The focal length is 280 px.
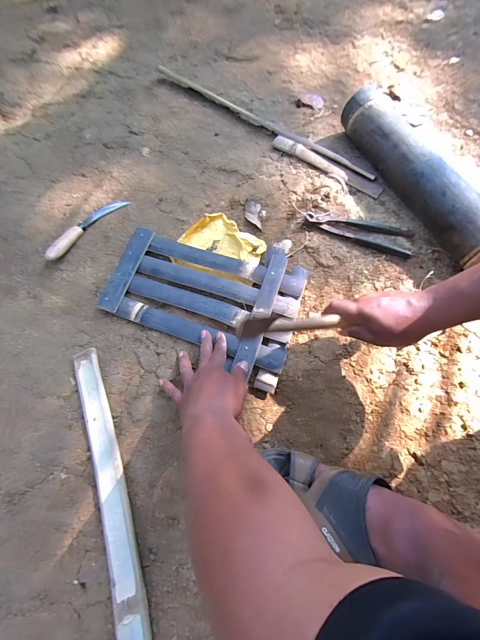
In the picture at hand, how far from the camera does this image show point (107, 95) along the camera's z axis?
80.5 centimetres

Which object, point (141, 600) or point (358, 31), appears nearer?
point (141, 600)

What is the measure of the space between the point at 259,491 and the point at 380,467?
0.321m

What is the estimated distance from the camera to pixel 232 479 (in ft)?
0.663

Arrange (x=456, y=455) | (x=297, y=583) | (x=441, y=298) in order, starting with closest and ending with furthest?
(x=297, y=583)
(x=441, y=298)
(x=456, y=455)

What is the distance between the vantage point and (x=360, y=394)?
46.5 cm

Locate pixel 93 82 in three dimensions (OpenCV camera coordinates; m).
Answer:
(-0.431, -0.697, 0.831)

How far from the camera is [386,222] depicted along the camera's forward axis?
592 mm

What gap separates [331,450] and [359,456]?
0.137 feet

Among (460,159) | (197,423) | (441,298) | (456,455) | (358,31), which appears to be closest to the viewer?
(197,423)

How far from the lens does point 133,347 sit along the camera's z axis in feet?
1.610

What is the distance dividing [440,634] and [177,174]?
0.739 meters

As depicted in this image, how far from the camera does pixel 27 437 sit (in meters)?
0.437

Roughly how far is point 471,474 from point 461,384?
13.3cm

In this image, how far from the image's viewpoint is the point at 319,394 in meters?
0.466

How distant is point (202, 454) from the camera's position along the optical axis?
0.817 ft

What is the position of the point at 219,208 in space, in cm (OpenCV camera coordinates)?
(-4.4, -24.2, 61.6)

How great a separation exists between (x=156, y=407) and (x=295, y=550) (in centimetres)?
34.6

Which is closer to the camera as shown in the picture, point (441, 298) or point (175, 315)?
point (441, 298)

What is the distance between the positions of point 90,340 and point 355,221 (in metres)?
0.564

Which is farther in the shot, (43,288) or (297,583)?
(43,288)

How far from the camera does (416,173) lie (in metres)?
0.544

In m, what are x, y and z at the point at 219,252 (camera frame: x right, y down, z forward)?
(-0.041, -0.138, 0.575)
